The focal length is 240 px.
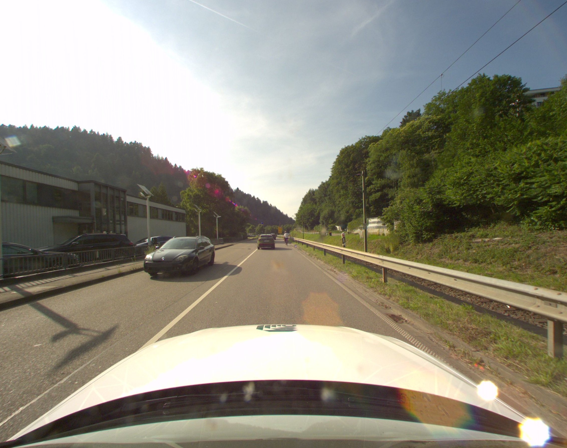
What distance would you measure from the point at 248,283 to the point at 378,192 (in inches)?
2624

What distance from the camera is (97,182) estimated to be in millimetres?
20224

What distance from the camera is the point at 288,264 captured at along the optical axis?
1213 centimetres

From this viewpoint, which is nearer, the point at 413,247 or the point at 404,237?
the point at 413,247

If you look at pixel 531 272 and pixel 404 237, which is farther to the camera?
pixel 404 237

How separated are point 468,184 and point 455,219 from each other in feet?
14.5

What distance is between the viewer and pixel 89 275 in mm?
8168

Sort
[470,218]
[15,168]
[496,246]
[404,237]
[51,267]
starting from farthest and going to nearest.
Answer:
[404,237], [470,218], [15,168], [496,246], [51,267]

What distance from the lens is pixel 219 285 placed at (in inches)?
281

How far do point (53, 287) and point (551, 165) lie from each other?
766 inches

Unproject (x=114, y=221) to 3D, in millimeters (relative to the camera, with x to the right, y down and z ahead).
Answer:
(-15929, -175, 22202)

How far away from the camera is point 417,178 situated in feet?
180

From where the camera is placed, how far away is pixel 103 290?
21.4ft

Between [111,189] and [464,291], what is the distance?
87.6 feet

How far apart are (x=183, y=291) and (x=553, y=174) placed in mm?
15776

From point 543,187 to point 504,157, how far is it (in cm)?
288

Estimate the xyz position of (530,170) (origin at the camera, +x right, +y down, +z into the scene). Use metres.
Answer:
(11.69, -2.49, 12.22)

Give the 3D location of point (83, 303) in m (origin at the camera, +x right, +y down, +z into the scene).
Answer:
(-4.52, 1.77, 5.23)

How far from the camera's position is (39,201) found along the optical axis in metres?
16.3

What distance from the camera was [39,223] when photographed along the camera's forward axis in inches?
635

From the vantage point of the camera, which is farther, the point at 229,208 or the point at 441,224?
the point at 229,208

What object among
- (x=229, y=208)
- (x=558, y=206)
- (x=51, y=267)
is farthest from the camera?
(x=229, y=208)

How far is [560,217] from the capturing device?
40.1 ft
